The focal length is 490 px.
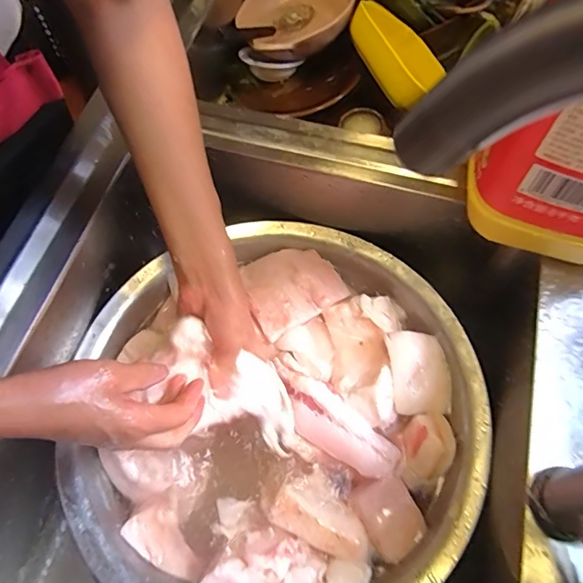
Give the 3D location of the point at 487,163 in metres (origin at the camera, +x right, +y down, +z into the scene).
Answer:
(0.154, -0.101, 0.389)

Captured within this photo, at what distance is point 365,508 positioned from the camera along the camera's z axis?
18.73 inches

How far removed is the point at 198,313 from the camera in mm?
447

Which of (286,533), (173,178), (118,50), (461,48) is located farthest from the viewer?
(461,48)

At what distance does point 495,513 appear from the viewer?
1.424 feet

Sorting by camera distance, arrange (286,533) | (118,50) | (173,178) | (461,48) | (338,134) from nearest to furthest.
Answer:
1. (118,50)
2. (173,178)
3. (286,533)
4. (338,134)
5. (461,48)

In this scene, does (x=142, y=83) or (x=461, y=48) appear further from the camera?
(x=461, y=48)

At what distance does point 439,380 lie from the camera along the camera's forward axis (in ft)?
1.69

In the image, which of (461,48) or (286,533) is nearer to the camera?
(286,533)

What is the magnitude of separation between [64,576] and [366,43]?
71.9 cm

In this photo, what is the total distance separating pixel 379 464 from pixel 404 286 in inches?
7.66

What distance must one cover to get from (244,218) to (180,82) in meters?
0.21

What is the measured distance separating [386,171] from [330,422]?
0.845ft

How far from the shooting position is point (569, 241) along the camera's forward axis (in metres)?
0.40

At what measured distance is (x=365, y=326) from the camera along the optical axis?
0.54 meters

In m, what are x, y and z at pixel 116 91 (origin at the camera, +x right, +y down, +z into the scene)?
(-0.133, -0.152, 0.375)

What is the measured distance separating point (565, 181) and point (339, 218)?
0.26 metres

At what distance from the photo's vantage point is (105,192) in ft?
1.57

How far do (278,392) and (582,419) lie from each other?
257mm

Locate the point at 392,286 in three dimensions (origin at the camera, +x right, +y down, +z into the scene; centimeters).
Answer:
(11.5, -0.6, 56.4)

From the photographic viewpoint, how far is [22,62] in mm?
231

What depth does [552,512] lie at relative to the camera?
0.33 m

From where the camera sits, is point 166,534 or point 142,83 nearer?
point 142,83
